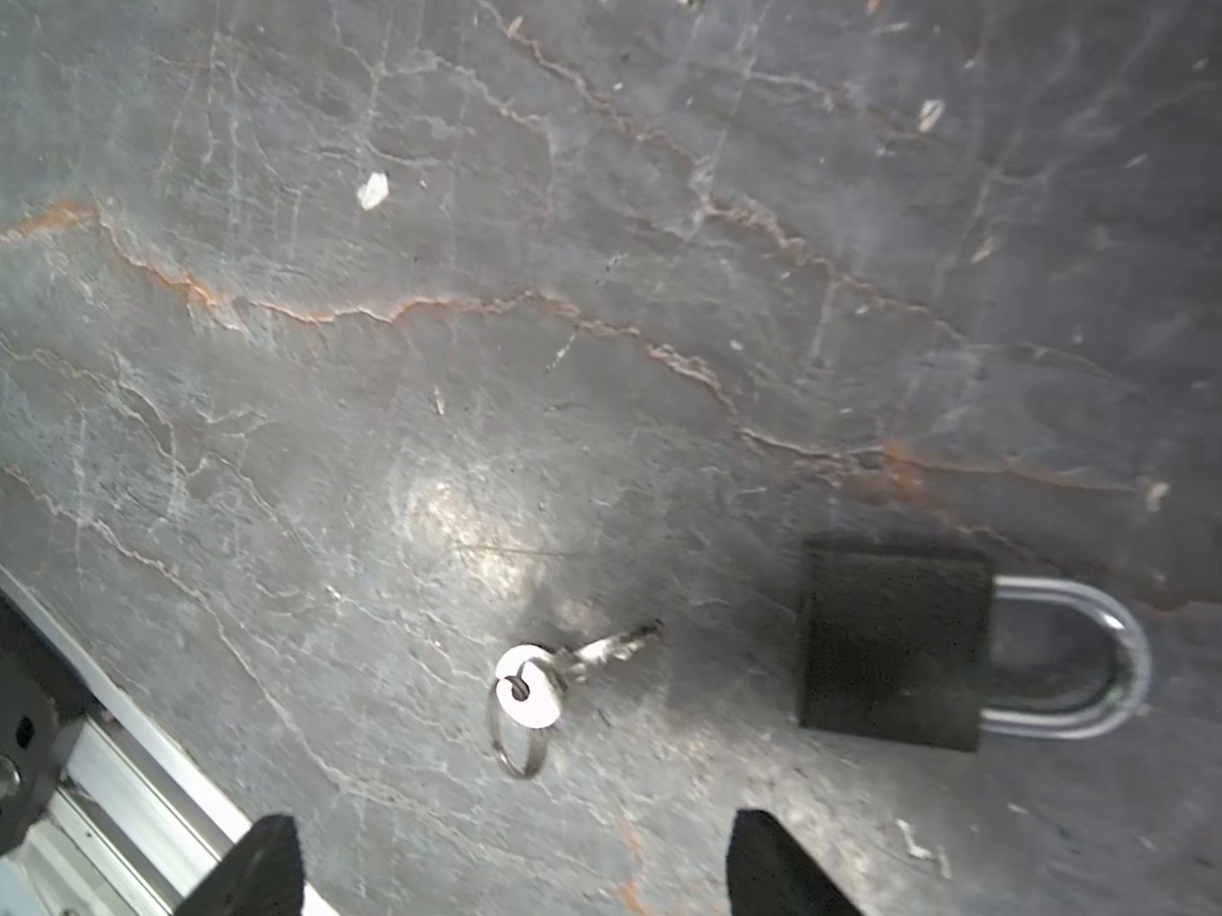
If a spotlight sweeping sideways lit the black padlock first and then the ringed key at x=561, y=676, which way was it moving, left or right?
Left.
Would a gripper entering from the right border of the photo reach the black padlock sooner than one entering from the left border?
Yes.
